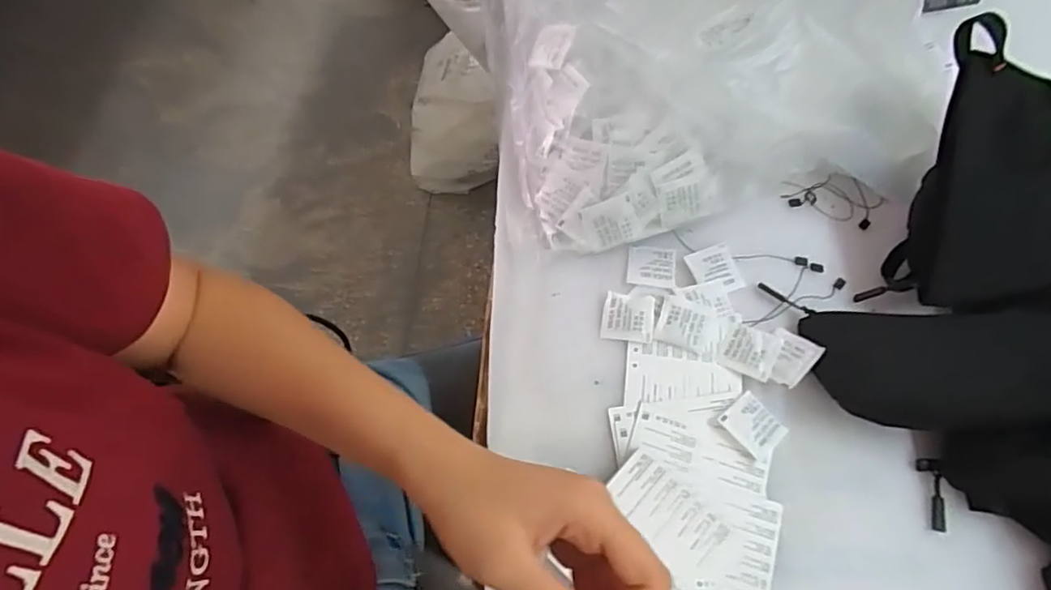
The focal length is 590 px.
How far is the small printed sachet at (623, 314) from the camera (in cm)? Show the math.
Opposite edges: (601, 315), (654, 322)
True span ≈ 4.3 cm
Apparent span = √((654 − 601)² + (322 − 315)²) = 53 px
Depth = focal length × true span ÷ apparent span = 590 × 4.3 ÷ 53 = 47.9 cm
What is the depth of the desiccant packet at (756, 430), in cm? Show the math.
Opposite edges: (730, 404), (775, 447)
True span ≈ 4.6 cm
Apparent span = √((775 − 730)² + (447 − 404)²) = 62 px
Depth = focal length × true span ÷ apparent span = 590 × 4.6 ÷ 62 = 43.8 cm
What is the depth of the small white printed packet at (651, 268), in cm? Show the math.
Opposite edges: (627, 267), (675, 267)
True span ≈ 4.1 cm
Apparent span = 675 − 627 = 48 px
Depth = focal length × true span ÷ apparent span = 590 × 4.1 ÷ 48 = 50.4 cm
